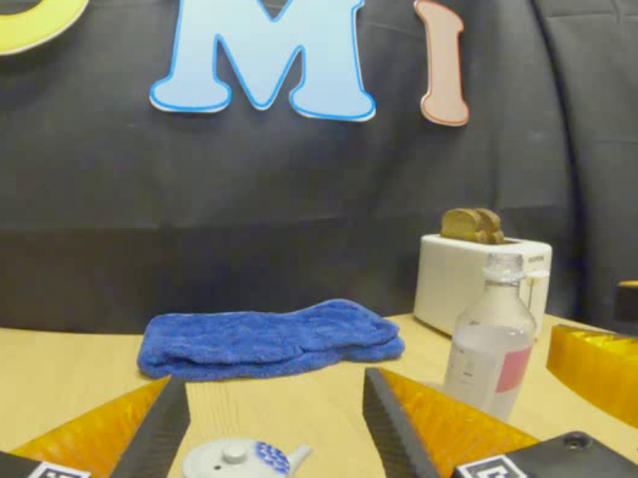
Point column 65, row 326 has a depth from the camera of 51 cm.
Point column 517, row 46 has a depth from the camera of 73 cm.
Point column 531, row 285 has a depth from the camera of 48 cm.
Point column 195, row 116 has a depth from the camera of 54 cm.
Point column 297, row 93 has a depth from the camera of 59 cm.
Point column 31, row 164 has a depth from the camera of 46 cm.
